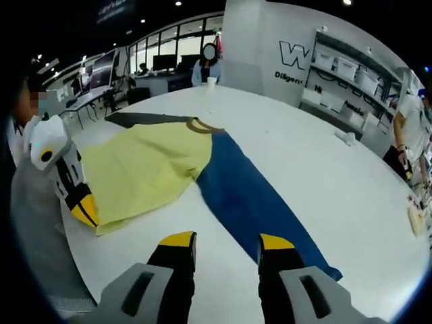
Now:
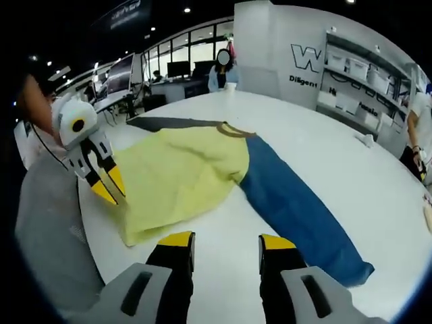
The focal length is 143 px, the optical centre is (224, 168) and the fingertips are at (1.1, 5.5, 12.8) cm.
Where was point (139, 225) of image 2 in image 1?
[105, 218]
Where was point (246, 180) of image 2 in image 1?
[202, 176]
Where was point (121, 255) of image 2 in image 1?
[91, 244]
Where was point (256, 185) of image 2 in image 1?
[212, 182]
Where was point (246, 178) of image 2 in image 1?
[203, 174]
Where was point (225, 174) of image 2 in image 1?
[183, 170]
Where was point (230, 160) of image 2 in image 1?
[191, 156]
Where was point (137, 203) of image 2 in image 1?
[103, 197]
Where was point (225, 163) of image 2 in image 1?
[186, 159]
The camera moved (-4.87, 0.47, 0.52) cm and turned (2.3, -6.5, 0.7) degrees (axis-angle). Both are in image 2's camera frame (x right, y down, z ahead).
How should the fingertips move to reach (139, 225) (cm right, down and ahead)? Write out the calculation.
In image 1: (105, 218)
Lens distortion: too large to triangulate
Estimated depth ≈ 18.2 cm
Right of the camera ≈ -13.2 cm
Down from the camera ≈ 8.9 cm
Offset = (right, down, depth) - fingertips = (-13.2, 8.9, 18.2) - (1.1, 5.5, 12.8) = (-14.3, 3.4, 5.4) cm
Between the fingers? no
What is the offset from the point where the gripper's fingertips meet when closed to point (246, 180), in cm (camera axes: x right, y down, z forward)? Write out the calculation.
In image 1: (202, 176)
Lens distortion: small
Corrected for the turn = (202, 176) rotated by (-2.3, 6.5, -0.7) degrees = (218, 182)
Parallax in x = 218 - 246 = -28 px
Pixels from centre = 218 - 224 = -6 px
Depth = (focal length × move right - pixels from centre × move ahead) / parallax = (143 × (-4.87) - (-6) × 0.52) / (-28) = (-696.41 - (-3.12)) / (-28) = -693.29 / (-28) = 24.8 cm
Right of the camera = (x - centre x) × depth / focal length = (246 - 224) × 24.8 / 143 = 3.8 cm
Down from the camera = (y - centre y) × depth / focal length = (180 - 168) × 24.8 / 143 = 2.1 cm
Offset = (right, down, depth) - fingertips = (3.8, 2.1, 24.8) - (1.1, 5.5, 12.8) = (2.7, -3.4, 12.0) cm
Between the fingers? no
